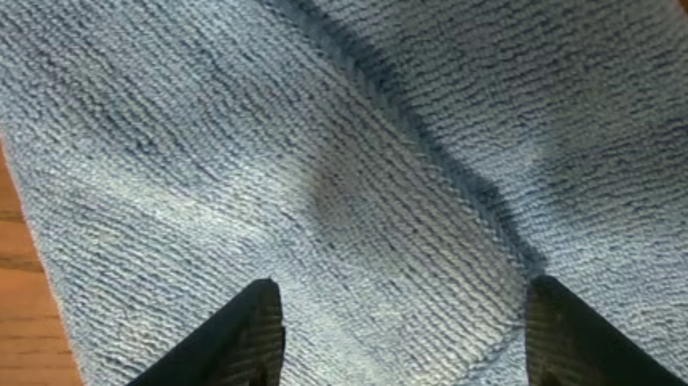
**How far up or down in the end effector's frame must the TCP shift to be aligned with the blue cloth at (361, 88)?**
up by 3 centimetres

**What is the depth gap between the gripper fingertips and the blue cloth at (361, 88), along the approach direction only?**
3 centimetres

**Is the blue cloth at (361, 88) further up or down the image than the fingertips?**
up

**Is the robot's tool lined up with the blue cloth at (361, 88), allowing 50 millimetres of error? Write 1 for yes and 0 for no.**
1

